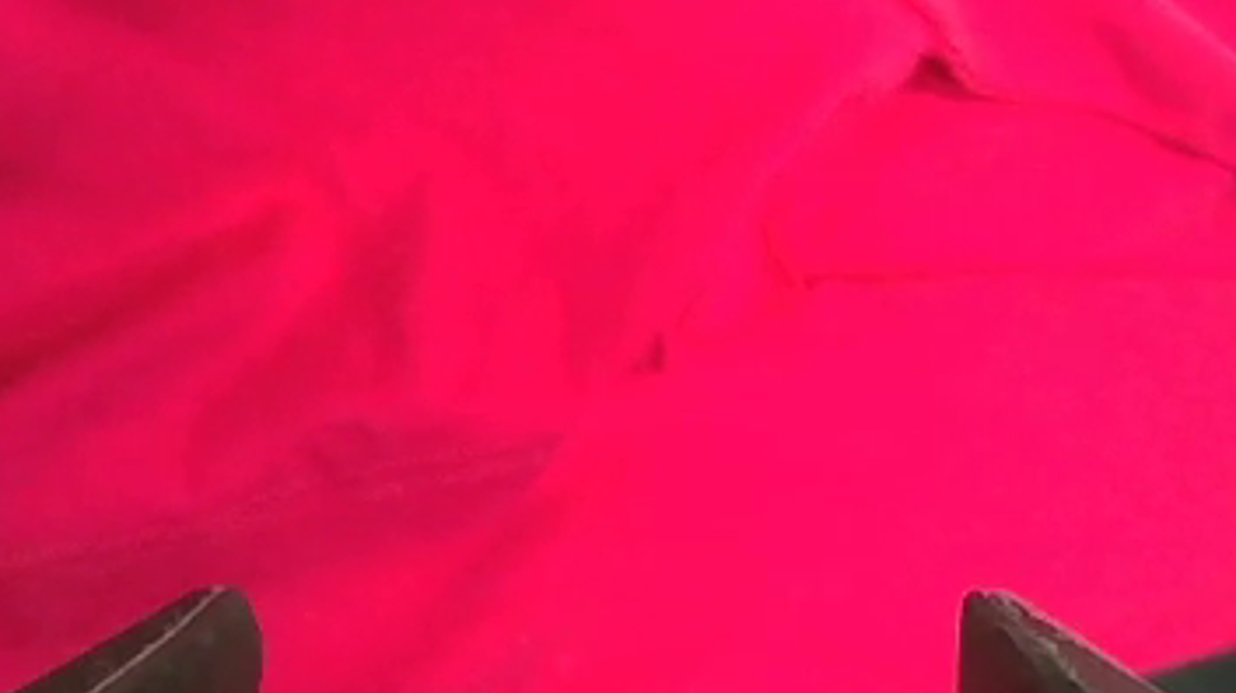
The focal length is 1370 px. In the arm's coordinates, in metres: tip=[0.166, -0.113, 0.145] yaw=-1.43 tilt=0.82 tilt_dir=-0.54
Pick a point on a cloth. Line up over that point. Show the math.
Cloth: at (596, 225)
Where the gripper would land: (245, 391)
Error right in the image ≈ 0.067 m
Error up in the image ≈ 0.027 m
Image right, in the arm's axes = (cos(yaw), sin(yaw)) = (cos(-1.43), sin(-1.43)) = (0.140, -0.990)
Image up, in the arm's axes = (-sin(yaw), cos(yaw)) = (0.990, 0.140)
Move = error right × image right + error up × image up = 0.067 × (0.140, -0.990) + 0.027 × (0.990, 0.140) = (0.036, -0.063) m
Goal = tip + move = (0.166, -0.113) + (0.036, -0.063) = (0.202, -0.176) m
Distance to move = √(0.036² + (-0.063)²) = 0.073 m
Lined up before moving (within 0.02 m)? 0.073 ≥ 0.02, so no
